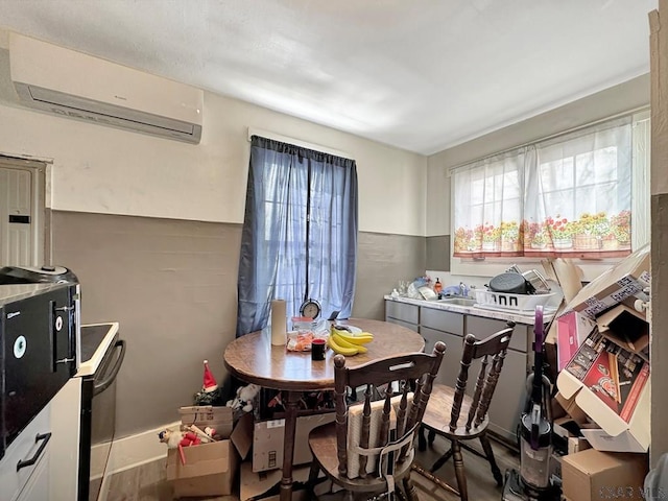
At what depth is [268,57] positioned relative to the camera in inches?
71.6

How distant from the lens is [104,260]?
1.86m

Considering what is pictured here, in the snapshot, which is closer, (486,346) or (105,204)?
(486,346)

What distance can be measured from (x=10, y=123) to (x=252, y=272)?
5.21ft

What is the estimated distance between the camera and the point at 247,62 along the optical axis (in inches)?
73.2

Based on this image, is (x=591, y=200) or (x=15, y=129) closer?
(x=15, y=129)

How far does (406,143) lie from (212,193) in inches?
82.1

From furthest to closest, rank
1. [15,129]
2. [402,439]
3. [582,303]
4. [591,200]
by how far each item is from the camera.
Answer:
[591,200] → [15,129] → [582,303] → [402,439]

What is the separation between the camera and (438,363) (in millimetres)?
1149

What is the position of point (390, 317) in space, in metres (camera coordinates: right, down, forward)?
(0.60, 0.71, 3.12)

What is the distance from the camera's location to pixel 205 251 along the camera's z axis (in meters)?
2.18

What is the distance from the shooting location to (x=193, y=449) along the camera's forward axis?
1.57 m

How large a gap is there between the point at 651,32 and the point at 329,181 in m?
2.12

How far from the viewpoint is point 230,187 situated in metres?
2.28

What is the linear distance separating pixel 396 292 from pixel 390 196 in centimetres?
105

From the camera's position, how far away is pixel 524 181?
2543mm

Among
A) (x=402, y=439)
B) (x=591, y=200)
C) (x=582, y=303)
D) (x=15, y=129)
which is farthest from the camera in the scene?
(x=591, y=200)

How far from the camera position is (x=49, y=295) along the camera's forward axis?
2.81 ft

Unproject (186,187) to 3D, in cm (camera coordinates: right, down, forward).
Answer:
(-105, -45, 212)

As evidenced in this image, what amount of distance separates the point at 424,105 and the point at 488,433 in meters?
2.56

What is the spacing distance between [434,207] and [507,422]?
2.18m

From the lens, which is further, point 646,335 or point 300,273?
point 300,273

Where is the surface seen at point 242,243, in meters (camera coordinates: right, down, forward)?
(-0.71, -0.05, 2.29)
